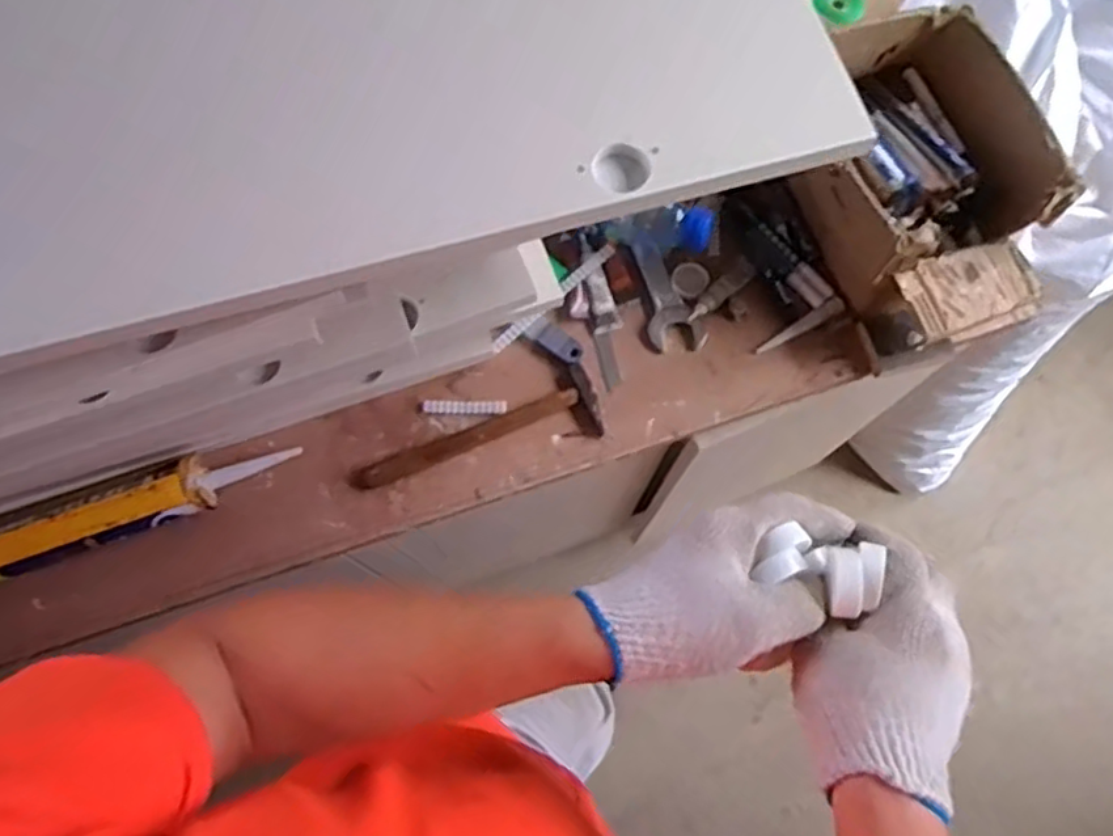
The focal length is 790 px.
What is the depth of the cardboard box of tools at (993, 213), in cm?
76.2
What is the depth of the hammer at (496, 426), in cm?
76.7
